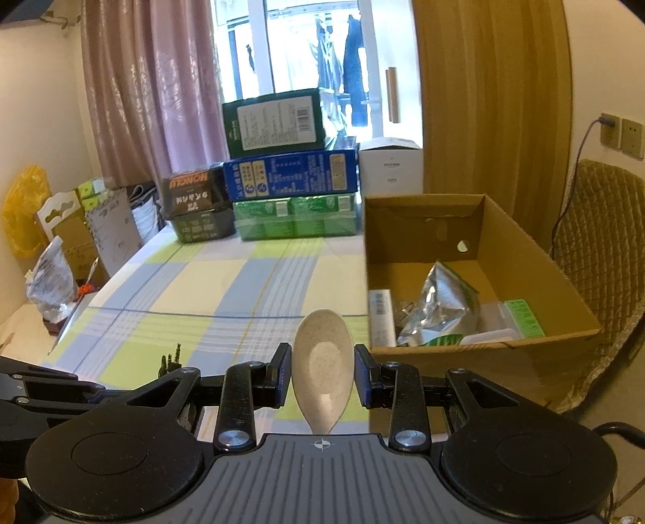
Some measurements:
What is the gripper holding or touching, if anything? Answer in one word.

Spoon

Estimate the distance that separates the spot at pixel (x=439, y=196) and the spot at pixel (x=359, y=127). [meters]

1.715

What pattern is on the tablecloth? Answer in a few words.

Plaid checks

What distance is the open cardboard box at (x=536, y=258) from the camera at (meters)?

0.290

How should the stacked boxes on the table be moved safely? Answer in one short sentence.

Lift them one at a time from the top so the stack doesn't topple.

